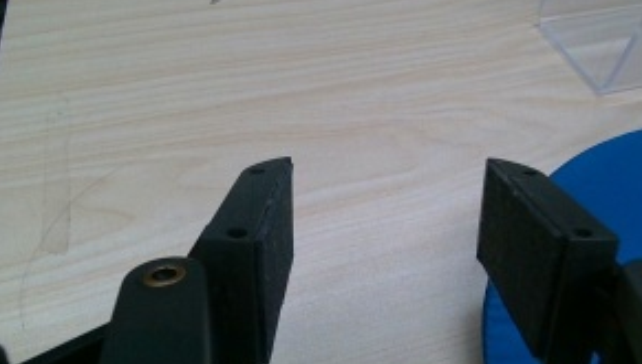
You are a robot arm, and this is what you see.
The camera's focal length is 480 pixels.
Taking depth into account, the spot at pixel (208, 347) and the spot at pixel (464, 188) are one hundred fifty-five millimetres apart.
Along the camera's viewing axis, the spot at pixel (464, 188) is one hundred ninety-six millimetres out.
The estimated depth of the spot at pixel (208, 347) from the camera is sixty-one millimetres.
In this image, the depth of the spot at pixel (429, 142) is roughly two hundred twelve millimetres.
